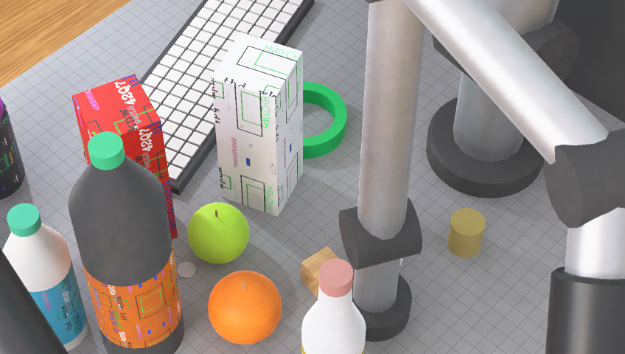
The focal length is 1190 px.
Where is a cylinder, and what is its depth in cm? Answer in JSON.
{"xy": [466, 232], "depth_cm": 129.7}
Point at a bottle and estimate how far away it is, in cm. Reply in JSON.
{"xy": [127, 251], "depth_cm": 107.5}
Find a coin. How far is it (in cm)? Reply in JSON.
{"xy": [186, 270], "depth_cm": 131.3}
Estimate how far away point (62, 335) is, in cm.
122.5
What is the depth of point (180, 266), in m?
1.316
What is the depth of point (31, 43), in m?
2.732
